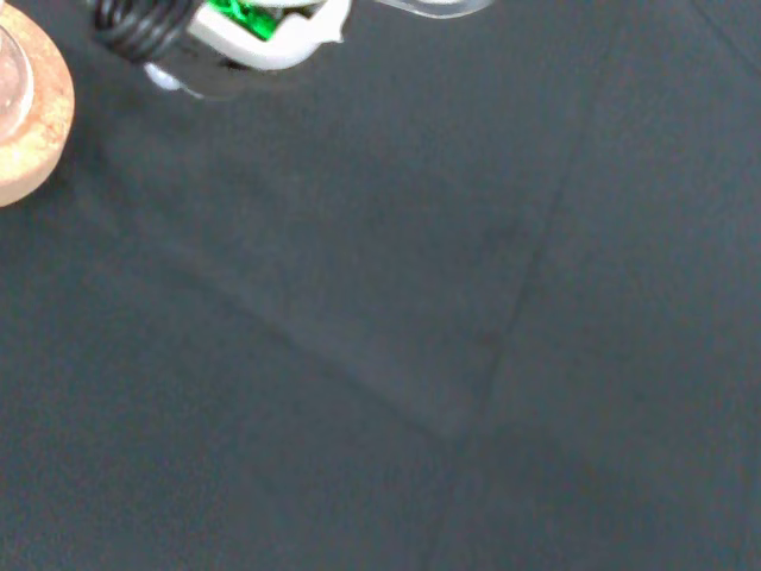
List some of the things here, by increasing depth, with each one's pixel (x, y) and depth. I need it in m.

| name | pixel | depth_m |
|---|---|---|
| clear plastic object | [16, 71] | 0.264 |
| round cork coaster | [33, 151] | 0.268 |

